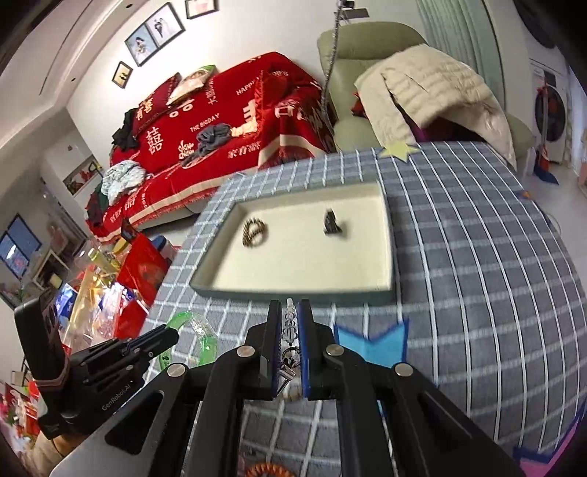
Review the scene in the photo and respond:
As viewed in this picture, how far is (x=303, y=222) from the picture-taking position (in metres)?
0.386

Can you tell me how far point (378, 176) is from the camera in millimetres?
407

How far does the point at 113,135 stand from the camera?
1.941 m

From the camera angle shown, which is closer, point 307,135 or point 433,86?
point 433,86

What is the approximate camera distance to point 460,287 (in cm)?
21.1

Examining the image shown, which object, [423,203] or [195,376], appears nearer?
[195,376]

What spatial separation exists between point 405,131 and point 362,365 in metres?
0.736

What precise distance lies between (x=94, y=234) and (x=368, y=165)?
9.674ft

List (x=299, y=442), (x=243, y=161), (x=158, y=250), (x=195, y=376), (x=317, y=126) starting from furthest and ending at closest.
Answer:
(x=243, y=161), (x=317, y=126), (x=158, y=250), (x=299, y=442), (x=195, y=376)

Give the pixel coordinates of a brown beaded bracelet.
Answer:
[254,232]

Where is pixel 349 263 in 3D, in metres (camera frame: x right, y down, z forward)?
(0.083, 0.017, 0.297)

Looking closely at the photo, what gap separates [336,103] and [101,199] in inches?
102.55

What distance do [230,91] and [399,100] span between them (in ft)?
4.455

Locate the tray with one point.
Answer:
(293, 295)

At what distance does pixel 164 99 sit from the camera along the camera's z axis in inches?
56.33

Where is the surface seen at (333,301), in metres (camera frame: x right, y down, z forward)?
(0.054, 0.060, 0.259)

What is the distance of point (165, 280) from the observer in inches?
16.84

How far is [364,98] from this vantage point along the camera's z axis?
0.702m

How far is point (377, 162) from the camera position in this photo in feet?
1.448
